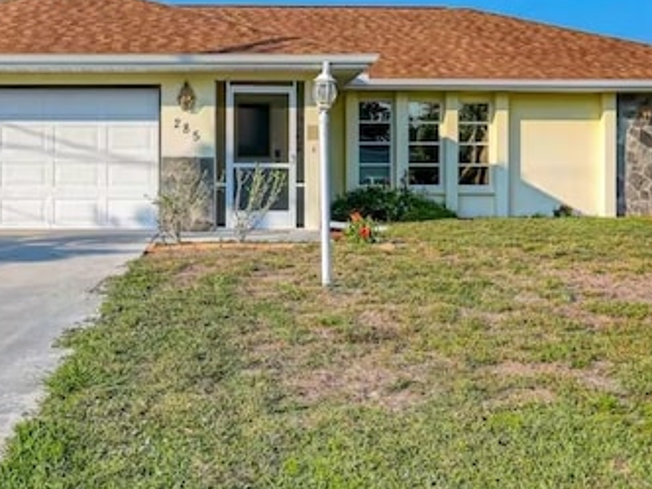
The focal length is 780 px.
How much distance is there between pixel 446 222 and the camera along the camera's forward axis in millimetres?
12974

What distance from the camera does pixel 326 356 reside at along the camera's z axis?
16.6 feet

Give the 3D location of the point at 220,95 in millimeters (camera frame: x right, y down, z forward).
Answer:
(-1617, -2296, 11780)

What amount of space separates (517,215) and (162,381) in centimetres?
1178

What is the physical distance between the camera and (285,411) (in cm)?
405

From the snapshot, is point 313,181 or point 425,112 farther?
point 425,112

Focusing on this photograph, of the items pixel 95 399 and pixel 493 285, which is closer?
pixel 95 399

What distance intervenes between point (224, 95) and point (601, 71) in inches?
297

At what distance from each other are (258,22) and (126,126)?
19.8 feet

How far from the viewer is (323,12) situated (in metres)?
18.0

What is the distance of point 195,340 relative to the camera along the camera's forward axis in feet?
17.3

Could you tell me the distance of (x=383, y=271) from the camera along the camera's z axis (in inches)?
316

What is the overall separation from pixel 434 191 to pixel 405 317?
9064 millimetres

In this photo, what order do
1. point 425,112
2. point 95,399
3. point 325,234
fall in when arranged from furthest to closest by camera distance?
point 425,112, point 325,234, point 95,399

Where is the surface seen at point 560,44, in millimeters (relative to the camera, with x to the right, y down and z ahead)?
(4899, -4222, 16643)

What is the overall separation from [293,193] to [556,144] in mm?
5923

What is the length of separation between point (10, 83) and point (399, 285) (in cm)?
742

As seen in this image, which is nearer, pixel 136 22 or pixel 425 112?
pixel 136 22

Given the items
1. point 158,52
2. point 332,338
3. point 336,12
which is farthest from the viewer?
point 336,12

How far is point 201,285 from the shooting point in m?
7.19

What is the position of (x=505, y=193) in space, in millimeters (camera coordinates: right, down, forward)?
(3379, -988, 15148)

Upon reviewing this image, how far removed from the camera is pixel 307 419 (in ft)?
12.9

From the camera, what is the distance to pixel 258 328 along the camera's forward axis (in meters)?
5.69
